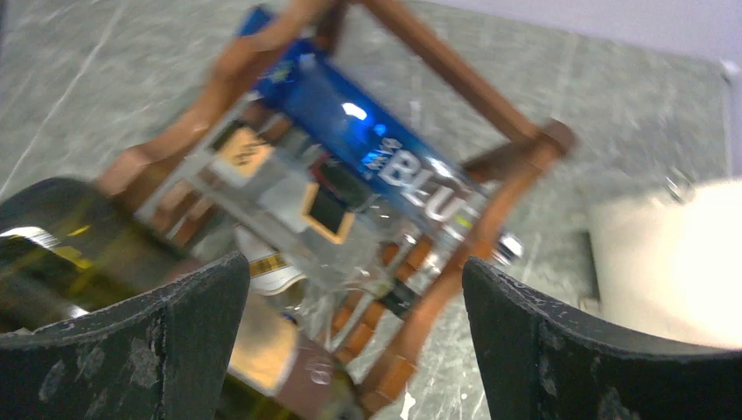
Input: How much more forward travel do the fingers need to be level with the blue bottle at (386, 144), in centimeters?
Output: Around 16.3 centimeters
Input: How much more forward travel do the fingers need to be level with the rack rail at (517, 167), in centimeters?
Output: Around 12.9 centimeters
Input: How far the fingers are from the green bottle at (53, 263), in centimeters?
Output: Around 13.2 centimeters
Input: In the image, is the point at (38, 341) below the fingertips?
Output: Yes
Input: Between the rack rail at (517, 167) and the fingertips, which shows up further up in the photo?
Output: The rack rail at (517, 167)
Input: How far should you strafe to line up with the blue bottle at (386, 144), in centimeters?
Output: 1.8 centimeters to the right
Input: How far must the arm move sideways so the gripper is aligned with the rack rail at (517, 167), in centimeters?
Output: 11.8 centimeters to the right
